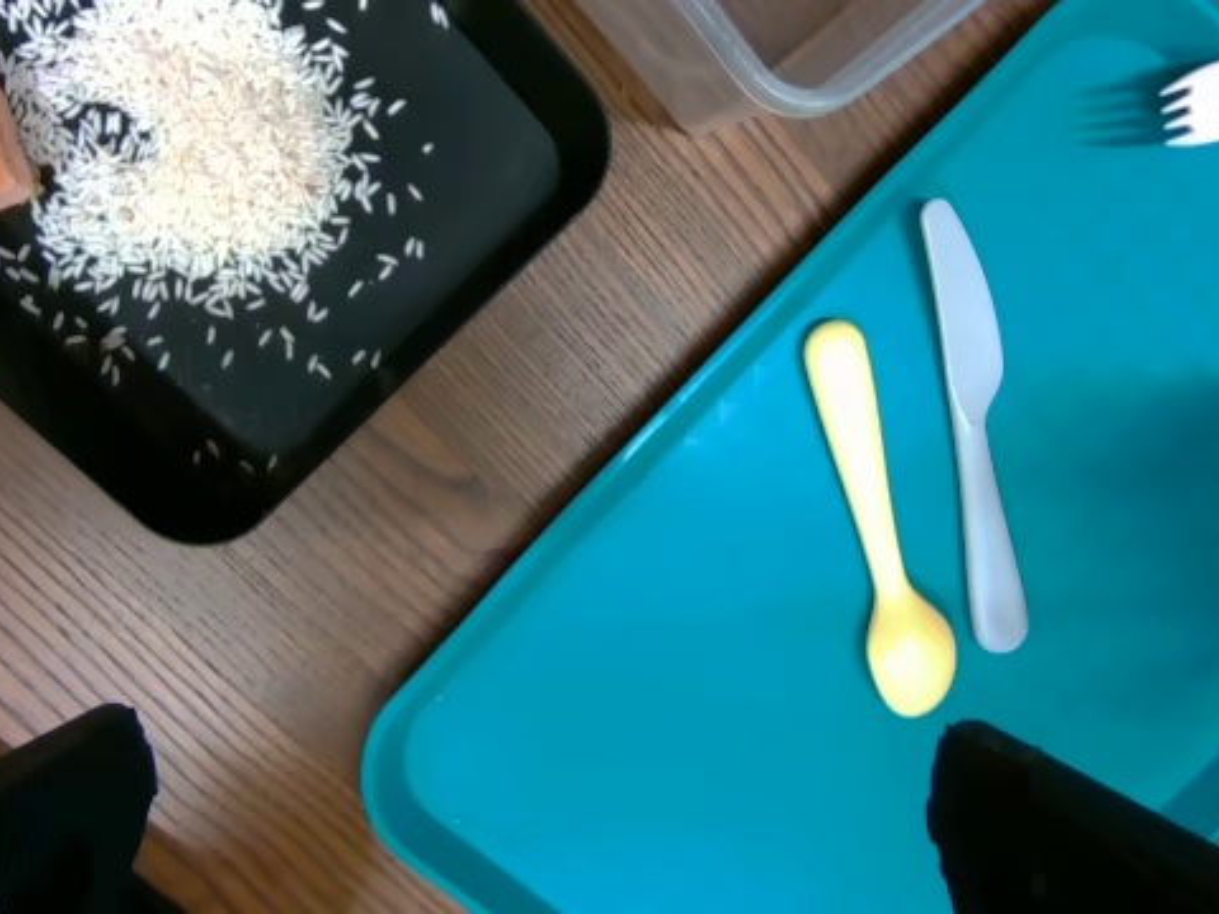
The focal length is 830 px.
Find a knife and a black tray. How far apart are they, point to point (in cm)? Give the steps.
Knife: pixel (966, 318), depth ≈ 29.5 cm
Black tray: pixel (504, 110), depth ≈ 27.1 cm
Gap in the image plane ≈ 17.7 cm
Depth gap = 29.5 - 27.1 = 2.4 cm
Total distance = √(gap in the image plane² + depth gap²) = √(17.7² + 2.4²) = 17.9 cm
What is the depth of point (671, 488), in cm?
30.2
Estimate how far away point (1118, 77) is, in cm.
28.7
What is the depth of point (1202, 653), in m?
0.338
